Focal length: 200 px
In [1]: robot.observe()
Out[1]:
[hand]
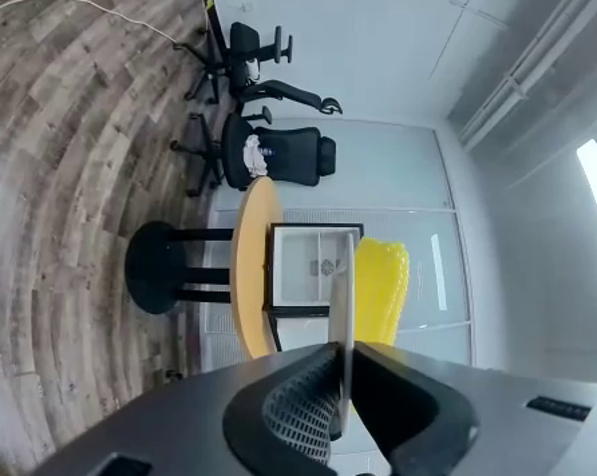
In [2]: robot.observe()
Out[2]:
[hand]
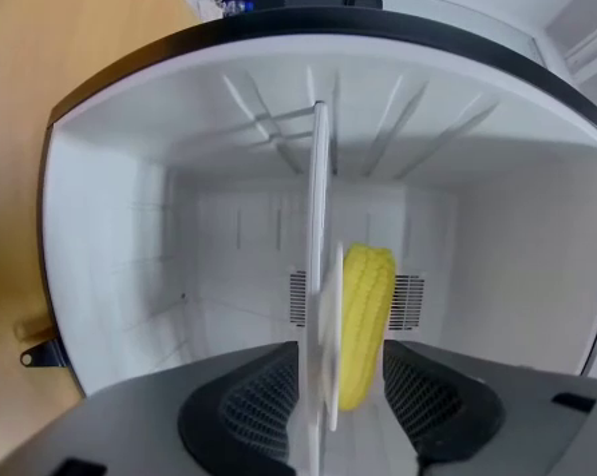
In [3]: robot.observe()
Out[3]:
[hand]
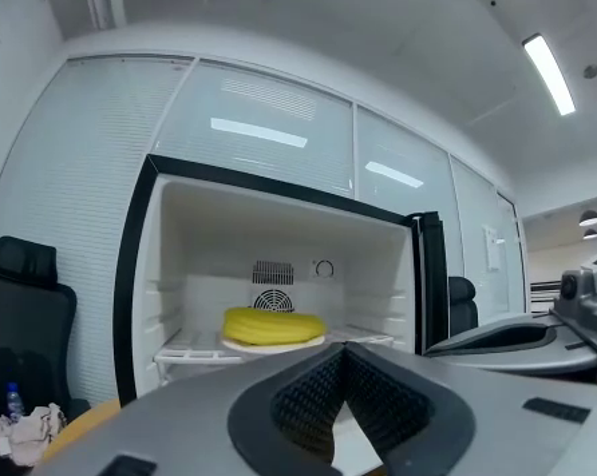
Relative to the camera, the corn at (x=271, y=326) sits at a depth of 0.8 feet.
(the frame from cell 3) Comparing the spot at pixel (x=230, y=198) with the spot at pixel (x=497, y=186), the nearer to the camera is the spot at pixel (x=230, y=198).
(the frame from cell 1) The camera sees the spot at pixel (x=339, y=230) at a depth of 3.2 feet.
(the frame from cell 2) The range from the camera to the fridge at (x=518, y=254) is 0.4 feet.
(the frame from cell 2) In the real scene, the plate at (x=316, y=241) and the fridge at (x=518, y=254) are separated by 0.6 feet, point to point.
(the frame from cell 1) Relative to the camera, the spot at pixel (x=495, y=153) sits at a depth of 5.7 feet.
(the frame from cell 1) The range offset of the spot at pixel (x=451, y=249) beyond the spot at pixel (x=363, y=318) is 4.6 feet.
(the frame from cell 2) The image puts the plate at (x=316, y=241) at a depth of 0.4 feet.
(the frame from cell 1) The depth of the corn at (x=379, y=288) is 0.4 feet.
